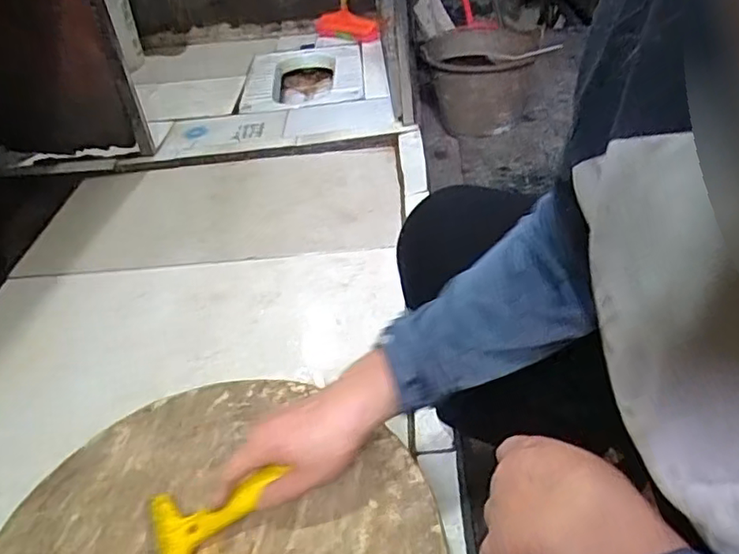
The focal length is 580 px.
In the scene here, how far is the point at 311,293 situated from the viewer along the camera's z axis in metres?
1.038

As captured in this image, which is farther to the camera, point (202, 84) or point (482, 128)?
point (202, 84)

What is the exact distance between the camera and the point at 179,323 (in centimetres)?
100.4

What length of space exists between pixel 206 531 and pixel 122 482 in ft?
0.428

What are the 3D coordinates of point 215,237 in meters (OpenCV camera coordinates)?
(-0.326, -0.083, 1.239)

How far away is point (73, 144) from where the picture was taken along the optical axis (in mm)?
1542

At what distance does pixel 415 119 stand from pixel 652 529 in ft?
4.479

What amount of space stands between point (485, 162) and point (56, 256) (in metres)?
1.031

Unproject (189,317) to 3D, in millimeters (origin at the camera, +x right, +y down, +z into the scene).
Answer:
(-312, 71, 1014)

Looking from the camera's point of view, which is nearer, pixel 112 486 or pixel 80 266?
pixel 112 486

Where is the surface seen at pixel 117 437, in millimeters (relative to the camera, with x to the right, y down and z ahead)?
(-257, 164, 595)

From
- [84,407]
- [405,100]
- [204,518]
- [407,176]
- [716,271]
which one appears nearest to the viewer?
[716,271]

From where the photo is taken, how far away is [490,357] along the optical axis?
414 mm

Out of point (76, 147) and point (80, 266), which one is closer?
point (80, 266)

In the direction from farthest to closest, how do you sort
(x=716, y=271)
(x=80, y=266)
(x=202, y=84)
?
(x=202, y=84)
(x=80, y=266)
(x=716, y=271)

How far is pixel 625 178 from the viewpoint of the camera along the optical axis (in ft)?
0.869

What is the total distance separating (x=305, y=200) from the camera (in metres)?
1.322

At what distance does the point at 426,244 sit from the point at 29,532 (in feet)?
1.495

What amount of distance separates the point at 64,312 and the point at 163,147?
0.691m

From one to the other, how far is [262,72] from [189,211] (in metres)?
0.937

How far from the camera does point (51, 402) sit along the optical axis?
2.841 ft

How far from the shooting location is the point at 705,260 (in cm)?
23.1

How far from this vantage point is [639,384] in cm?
27.4
